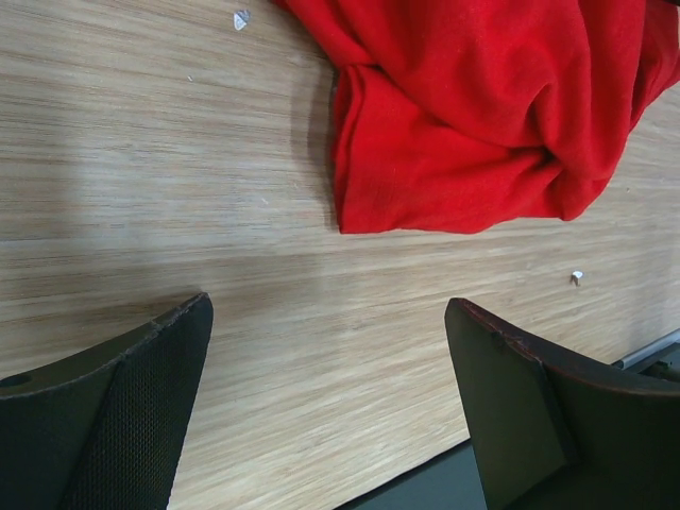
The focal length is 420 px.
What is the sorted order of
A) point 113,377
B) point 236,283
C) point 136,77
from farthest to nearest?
point 236,283
point 136,77
point 113,377

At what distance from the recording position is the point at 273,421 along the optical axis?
175 millimetres

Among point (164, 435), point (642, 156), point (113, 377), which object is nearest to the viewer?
point (113, 377)

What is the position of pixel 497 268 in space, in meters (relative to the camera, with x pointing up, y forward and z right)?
(-0.007, 0.257, 0.097)

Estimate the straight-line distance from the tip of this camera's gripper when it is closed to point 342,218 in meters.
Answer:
0.041

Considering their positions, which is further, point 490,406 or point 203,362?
point 203,362

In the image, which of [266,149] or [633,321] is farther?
[633,321]

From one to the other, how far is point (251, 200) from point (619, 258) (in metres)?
0.356

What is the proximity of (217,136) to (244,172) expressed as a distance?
16 mm

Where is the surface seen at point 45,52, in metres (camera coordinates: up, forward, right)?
(0.057, 0.115, -0.082)

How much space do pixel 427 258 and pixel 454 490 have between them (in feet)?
0.495

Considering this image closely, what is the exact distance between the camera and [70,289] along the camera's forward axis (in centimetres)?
12.6

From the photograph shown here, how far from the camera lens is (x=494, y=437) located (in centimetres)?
10.7

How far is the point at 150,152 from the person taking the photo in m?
0.134

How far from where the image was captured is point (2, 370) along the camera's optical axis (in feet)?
0.388

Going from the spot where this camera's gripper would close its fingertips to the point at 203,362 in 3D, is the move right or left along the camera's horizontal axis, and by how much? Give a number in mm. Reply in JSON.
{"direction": "left", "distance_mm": 43}

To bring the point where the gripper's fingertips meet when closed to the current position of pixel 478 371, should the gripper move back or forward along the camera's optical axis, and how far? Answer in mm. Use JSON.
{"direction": "back", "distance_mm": 32}

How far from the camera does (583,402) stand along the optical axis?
7.0 centimetres

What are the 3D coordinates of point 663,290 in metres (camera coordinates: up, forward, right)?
(-0.036, 0.452, 0.354)

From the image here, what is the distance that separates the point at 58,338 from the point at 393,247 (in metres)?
0.139

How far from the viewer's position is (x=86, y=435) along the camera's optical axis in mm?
74

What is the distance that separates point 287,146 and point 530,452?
0.128m

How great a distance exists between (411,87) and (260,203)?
2.80 inches

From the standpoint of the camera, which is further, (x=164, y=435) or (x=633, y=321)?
(x=633, y=321)

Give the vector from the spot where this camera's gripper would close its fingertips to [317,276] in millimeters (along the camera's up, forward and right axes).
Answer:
(10, 29, -7)

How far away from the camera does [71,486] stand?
2.78 inches

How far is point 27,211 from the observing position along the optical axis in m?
0.117
